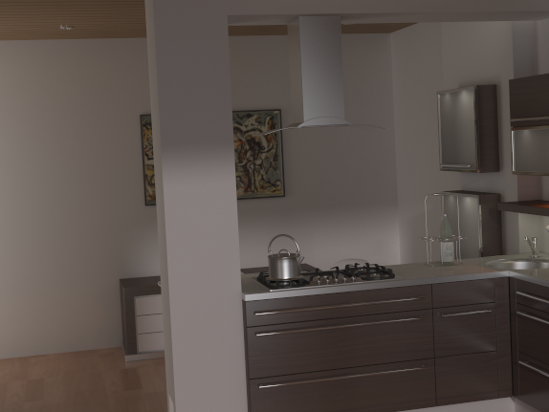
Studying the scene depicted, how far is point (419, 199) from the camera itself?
7.56 m

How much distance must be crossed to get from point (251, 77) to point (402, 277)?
10.8 feet

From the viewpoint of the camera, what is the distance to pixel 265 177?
771 centimetres

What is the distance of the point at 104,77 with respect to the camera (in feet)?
24.0

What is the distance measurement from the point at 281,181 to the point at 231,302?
3.16 meters

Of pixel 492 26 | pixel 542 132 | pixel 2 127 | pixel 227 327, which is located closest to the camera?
pixel 227 327

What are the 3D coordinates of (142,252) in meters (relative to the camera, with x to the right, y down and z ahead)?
(-1.17, 0.41, 7.49)

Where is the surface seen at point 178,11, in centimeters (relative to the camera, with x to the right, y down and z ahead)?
(-52, -104, 452)

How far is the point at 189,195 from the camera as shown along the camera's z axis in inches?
181

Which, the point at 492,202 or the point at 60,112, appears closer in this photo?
the point at 492,202

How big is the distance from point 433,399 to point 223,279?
4.67 ft

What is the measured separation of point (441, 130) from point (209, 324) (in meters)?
2.60

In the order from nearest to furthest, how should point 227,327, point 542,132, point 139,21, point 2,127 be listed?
point 227,327, point 542,132, point 139,21, point 2,127

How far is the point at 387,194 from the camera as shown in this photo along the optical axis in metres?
8.02

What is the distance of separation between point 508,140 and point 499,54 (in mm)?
594

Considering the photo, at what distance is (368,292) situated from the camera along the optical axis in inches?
189

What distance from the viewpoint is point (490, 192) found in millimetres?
6001

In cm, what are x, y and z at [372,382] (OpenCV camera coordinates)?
(56, 100, 484)

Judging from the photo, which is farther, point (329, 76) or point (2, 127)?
point (2, 127)

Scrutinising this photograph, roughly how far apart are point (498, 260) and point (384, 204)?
2.61m

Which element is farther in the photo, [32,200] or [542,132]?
[32,200]

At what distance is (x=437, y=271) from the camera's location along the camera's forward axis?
509 cm

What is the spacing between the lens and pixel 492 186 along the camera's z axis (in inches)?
235
